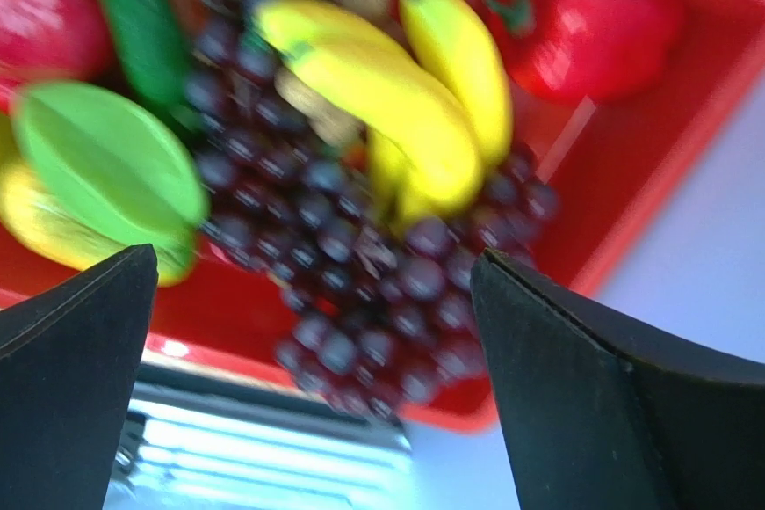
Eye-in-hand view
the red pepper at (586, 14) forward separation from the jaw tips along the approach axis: 14.1 centimeters
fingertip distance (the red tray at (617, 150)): 23.7 centimeters
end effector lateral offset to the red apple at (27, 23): 12.0 centimeters to the left
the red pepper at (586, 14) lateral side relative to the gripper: right
